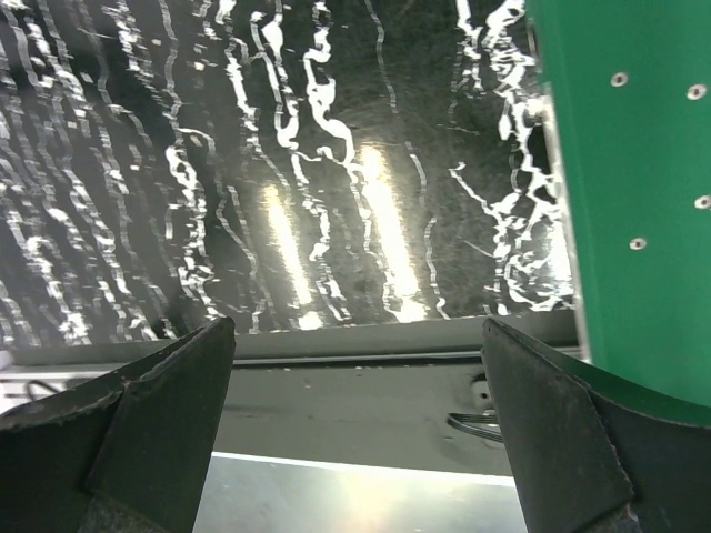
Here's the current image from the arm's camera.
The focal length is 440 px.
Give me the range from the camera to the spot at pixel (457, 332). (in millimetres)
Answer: 369 mm
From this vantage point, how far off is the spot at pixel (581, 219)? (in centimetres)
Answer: 23.1 cm
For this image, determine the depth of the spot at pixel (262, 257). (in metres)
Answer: 0.421 m
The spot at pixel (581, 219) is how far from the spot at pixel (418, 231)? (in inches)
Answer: 5.5 in
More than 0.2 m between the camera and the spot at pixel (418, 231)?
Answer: yes
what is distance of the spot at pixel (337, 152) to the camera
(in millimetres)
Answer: 352 mm
